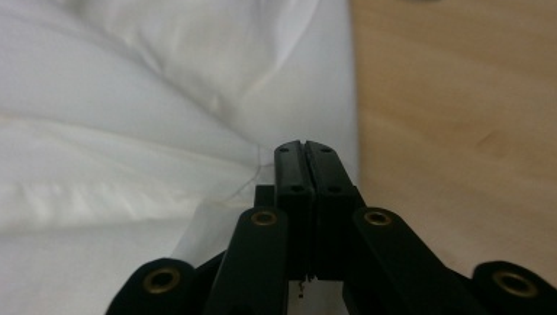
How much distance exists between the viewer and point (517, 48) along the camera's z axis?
0.178m

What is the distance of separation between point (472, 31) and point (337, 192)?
0.165 meters

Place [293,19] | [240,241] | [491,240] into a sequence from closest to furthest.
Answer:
[240,241] < [491,240] < [293,19]

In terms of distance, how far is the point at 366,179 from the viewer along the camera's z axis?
141mm

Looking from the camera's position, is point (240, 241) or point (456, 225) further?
point (456, 225)

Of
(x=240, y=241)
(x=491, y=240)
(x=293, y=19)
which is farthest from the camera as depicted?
(x=293, y=19)

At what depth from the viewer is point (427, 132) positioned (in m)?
0.151

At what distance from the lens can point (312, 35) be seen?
0.589 feet

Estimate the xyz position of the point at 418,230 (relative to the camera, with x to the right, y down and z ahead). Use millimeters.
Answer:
(57, 30, 130)

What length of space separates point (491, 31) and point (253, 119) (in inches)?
5.86

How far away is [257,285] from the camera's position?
0.053 meters

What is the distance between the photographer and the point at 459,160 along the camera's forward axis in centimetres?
14.5

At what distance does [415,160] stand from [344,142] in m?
0.033

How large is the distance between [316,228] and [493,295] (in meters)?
0.038

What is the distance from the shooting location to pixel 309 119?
15.7 cm

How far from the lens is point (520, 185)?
13.9 cm

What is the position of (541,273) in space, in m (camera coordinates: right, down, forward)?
(0.100, 0.044, 0.123)

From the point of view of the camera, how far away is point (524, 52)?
176 millimetres

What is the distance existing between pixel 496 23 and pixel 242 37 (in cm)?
15.0

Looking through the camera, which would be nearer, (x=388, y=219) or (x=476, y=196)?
(x=388, y=219)

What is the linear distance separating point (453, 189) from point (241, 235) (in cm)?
11.0

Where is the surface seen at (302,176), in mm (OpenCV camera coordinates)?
(6, 5, 87)

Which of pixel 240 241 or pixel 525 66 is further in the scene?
pixel 525 66
